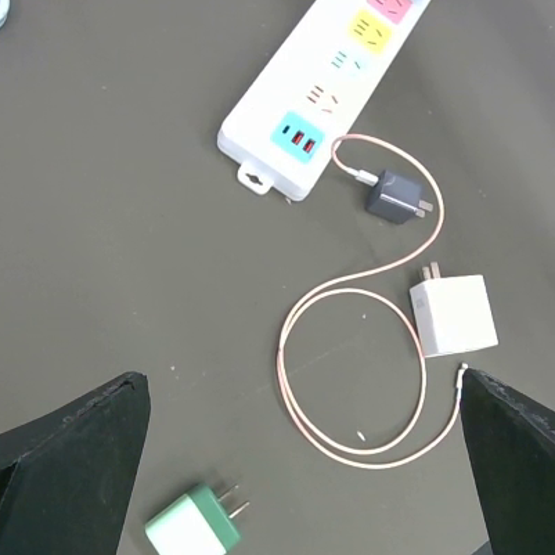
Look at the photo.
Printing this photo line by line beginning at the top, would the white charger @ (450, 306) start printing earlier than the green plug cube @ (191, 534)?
yes
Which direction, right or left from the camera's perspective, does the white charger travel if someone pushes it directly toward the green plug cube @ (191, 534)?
left
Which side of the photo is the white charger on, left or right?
right
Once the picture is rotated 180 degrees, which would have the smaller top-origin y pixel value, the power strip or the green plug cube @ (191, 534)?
the green plug cube
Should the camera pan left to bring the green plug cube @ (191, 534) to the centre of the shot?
yes
